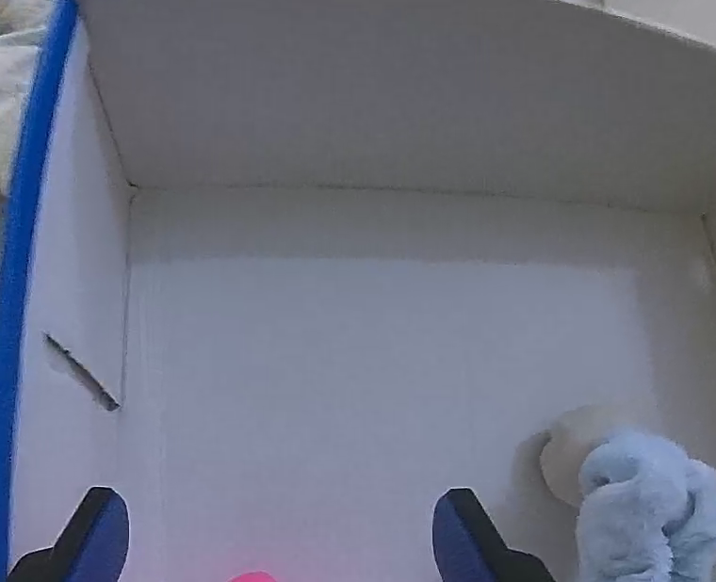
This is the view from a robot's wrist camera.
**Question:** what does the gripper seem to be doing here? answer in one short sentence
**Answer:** it looks like it's picking up or placing soft items in a white box.

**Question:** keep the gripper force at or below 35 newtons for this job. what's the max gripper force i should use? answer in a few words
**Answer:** 35 newtons

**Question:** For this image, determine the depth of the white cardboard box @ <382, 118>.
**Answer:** approx. 23.2 cm

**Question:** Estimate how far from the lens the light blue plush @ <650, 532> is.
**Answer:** approx. 16.5 cm

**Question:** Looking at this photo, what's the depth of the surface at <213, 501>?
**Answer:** approx. 20.9 cm

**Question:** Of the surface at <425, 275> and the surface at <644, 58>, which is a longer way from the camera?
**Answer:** the surface at <425, 275>

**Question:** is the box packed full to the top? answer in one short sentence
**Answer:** no, most of the box floor is empty.

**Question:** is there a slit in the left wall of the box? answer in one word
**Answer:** yes

